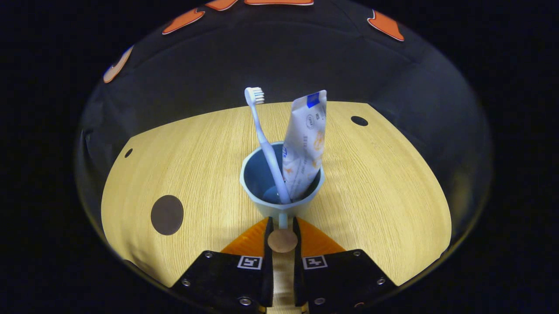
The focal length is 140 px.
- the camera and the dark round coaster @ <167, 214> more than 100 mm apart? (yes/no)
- yes
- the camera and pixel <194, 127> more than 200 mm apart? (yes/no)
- yes
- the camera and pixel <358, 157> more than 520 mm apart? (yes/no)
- no
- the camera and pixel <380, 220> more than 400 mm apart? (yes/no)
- no
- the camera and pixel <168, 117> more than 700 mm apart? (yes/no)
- no
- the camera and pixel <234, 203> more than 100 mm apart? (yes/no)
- yes
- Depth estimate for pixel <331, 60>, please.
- about 289 mm
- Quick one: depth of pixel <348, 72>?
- about 324 mm
